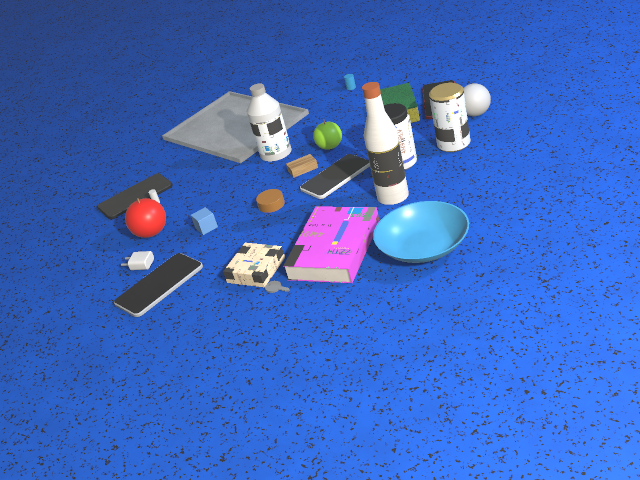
Prompt: Depth-wise, which is further back, pixel (235, 124) or pixel (292, 184)?
Response: pixel (235, 124)

Prompt: Camera distance of the phone at (131, 193)? Use cm. Digits only.
Response: 183

Prompt: What distance is the tray at (226, 127) from the camera at? Use cm. Digits only.
Response: 200

Prompt: Work out how far the phone at (131, 193) is from pixel (59, 46). Use cm. Digits only.
Response: 109

Prompt: Give the depth of the bottle at (383, 149) relative to the camera. Use cm. Digits only.
Response: 153

Prompt: Estimate depth: the block at (302, 165). Use cm. Digits only.
Response: 175

